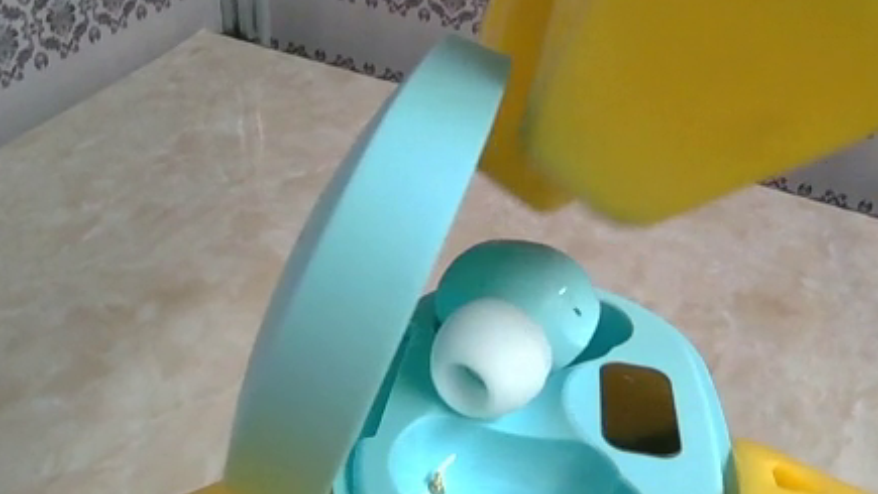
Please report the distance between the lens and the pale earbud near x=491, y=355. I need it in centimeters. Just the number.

8.8

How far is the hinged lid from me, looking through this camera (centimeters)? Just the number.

6.6

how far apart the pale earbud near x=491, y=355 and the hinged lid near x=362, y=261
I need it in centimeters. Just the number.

2.7

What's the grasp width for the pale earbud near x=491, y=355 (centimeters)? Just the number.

1.3

